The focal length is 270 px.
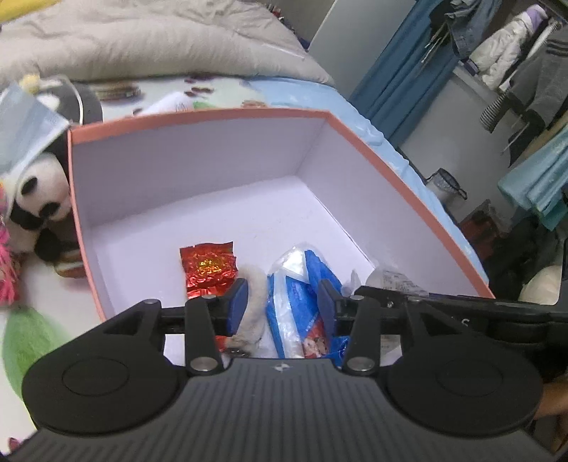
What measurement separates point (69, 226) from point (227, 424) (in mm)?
255

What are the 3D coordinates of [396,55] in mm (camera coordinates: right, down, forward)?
(940, -1395, 1738)

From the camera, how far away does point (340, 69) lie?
1.830m

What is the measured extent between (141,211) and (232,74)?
1.413 feet

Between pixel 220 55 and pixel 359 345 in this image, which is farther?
pixel 220 55

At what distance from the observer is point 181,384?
0.170 feet

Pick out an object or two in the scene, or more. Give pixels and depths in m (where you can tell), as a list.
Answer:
- large pink-rimmed box [378,195]: 0.306 m
- blue-and-white plastic packet [301,298]: 0.245 m
- crumpled red foil pouch [207,271]: 0.229 m
- panda plush [37,198]
- pale blue face mask [26,124]
- fuzzy cream strip [254,305]

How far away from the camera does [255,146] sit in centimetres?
29.0

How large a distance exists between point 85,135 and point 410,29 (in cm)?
238.1

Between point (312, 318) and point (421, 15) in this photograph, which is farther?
point (421, 15)

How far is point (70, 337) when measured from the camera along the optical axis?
153 mm

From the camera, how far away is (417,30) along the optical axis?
1.500 m

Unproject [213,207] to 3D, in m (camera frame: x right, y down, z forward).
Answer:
(-0.080, -0.019, 0.300)

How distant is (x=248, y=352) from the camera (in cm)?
20.4

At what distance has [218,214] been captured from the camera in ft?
0.974

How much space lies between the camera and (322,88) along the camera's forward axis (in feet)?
2.437

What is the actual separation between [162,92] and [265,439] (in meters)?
0.504

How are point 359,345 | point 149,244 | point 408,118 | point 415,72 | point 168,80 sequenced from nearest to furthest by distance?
1. point 359,345
2. point 149,244
3. point 168,80
4. point 415,72
5. point 408,118
